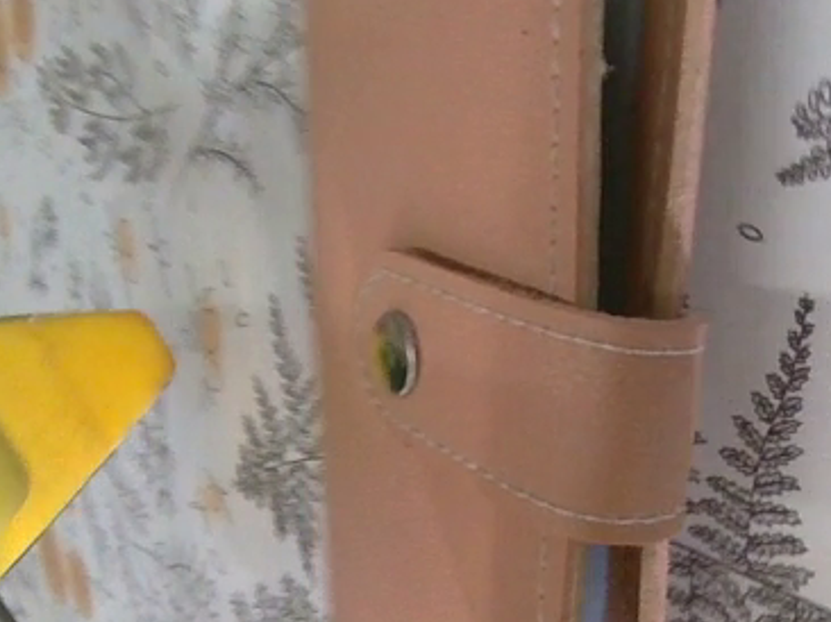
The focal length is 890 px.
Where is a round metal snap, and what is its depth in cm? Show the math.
Location: (396, 343)
Edges: (397, 312), (397, 396)
Apparent size = 396 - 312 = 84 px
Physical size ~ 1.0 cm
Depth = focal length * physical size / apparent size = 890 * 1.0 / 84 = 10.6 cm
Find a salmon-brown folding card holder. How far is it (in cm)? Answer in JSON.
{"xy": [507, 39], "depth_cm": 8.9}
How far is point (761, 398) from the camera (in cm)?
10.0
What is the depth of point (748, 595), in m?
0.11
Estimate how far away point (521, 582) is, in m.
0.10
